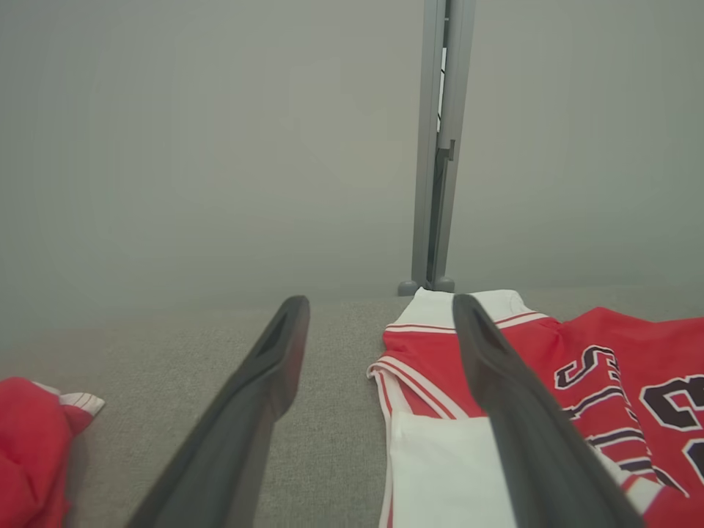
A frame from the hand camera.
The straight-line distance between the spot at pixel (304, 76) and the jersey near (688, 396) is 59.1 centimeters.
Comparing the jersey near (688, 396) and the spot at pixel (304, 76), the more distant object is the spot at pixel (304, 76).
In camera coordinates, the spot at pixel (562, 356) has a depth of 28.1 centimeters.
The camera's distance to the spot at pixel (300, 49) comes out to 54.5 centimeters.
